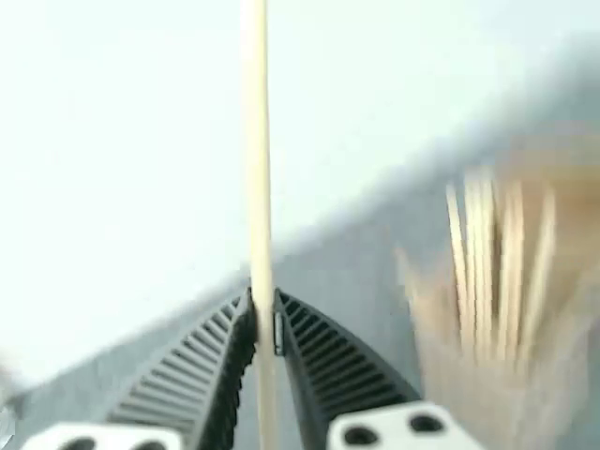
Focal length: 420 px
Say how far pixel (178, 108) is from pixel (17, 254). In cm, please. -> Just about 23.7 cm.
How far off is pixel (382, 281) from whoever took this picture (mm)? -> The camera is 423 mm from pixel (382, 281).
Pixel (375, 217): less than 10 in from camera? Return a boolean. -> False
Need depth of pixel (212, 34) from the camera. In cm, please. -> It's about 41.2 cm away.
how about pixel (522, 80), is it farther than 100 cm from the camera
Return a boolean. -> False
